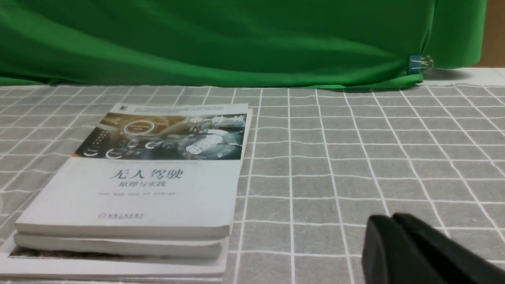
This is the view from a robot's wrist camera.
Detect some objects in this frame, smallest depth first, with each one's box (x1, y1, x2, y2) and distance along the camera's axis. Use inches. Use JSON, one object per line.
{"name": "white book", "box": [14, 234, 224, 258], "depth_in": 12.3}
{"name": "white book", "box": [0, 235, 228, 280], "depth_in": 12.8}
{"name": "white book", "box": [15, 104, 252, 238], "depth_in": 15.1}
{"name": "blue binder clip", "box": [408, 55, 434, 75], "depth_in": 24.5}
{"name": "green cloth", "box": [0, 0, 485, 88], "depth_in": 24.5}

